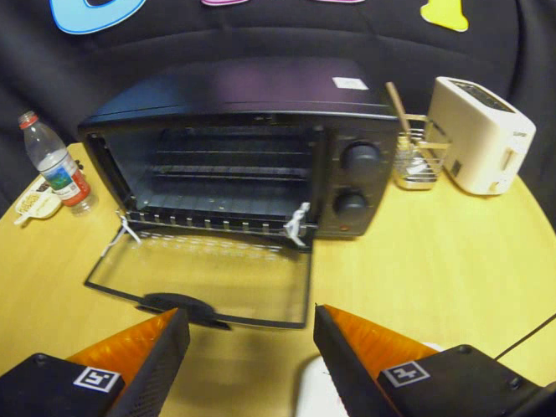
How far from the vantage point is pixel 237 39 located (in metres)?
0.473

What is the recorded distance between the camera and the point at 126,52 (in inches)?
18.14

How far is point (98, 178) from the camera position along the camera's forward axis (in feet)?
1.490

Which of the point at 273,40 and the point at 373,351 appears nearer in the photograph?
the point at 373,351

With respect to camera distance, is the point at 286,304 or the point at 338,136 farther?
the point at 286,304

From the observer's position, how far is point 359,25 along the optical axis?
1.459 feet

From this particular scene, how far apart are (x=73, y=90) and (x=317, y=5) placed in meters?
0.650

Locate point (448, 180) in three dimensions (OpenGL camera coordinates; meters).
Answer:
(0.304, 0.053, -0.418)

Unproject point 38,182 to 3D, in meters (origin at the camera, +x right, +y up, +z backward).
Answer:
(-0.536, 0.063, -0.439)

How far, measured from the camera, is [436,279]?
29.7cm

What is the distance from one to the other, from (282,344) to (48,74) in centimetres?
85.9

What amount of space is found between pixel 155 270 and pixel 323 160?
0.256 m

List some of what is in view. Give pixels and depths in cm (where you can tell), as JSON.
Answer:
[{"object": "black toaster oven", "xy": [245, 155], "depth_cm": 39.1}, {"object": "white toaster", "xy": [481, 133], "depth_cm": 32.1}, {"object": "thin cable", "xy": [549, 320]}, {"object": "white plate", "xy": [321, 414]}, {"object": "plastic water bottle", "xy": [57, 167]}]

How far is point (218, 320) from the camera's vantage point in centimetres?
26.9

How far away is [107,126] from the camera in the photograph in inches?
9.08

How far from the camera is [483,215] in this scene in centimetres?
35.7

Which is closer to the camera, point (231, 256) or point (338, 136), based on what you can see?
point (338, 136)

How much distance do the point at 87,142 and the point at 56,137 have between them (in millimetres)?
139
